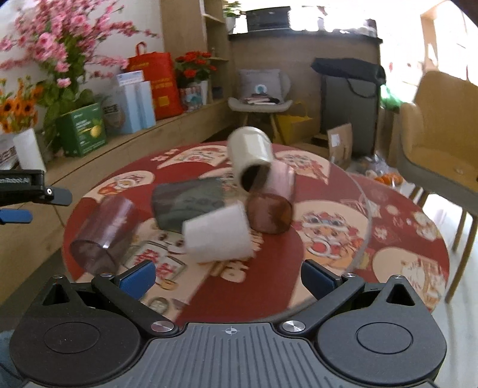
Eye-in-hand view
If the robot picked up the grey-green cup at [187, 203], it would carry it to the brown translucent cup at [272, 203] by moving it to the right in the frame.
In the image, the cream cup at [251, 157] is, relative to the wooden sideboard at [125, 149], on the right.
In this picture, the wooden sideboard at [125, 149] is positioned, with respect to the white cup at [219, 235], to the left.
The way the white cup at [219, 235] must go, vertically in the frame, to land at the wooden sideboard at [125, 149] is up.
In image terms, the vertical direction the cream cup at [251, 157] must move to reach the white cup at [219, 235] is down.
